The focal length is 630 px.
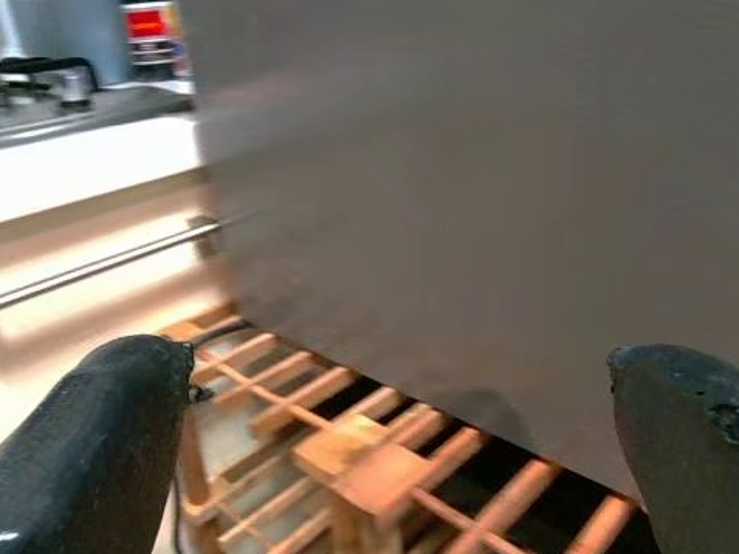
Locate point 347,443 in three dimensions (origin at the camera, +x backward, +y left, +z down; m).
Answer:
(-0.379, 0.013, 0.101)

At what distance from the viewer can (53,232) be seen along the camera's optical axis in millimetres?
451

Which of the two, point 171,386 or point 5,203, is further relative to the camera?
point 5,203

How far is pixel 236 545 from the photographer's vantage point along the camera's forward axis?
61.9 cm

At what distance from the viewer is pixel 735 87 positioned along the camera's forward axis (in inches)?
8.46

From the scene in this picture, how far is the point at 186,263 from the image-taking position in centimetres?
54.0

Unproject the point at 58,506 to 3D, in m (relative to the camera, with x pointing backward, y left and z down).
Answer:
(-0.057, 0.029, 0.021)

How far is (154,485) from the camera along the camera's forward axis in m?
0.082

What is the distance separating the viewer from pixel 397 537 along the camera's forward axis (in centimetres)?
35.4

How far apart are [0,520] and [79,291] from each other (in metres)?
0.462

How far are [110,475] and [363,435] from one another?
1.076ft

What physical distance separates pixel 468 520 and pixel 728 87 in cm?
23.1

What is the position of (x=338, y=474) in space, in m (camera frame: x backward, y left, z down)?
(-0.355, 0.018, 0.113)

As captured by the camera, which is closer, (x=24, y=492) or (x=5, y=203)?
(x=24, y=492)

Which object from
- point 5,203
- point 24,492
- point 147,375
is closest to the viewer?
point 24,492

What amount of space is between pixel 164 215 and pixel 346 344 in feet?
0.646

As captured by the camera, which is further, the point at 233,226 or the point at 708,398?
the point at 233,226

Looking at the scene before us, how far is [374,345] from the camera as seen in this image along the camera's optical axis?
41.0 centimetres

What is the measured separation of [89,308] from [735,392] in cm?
49.0

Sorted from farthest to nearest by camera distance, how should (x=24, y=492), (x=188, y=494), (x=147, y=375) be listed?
(x=188, y=494), (x=147, y=375), (x=24, y=492)

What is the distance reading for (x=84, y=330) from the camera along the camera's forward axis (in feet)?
1.602

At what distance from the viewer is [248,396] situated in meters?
0.458
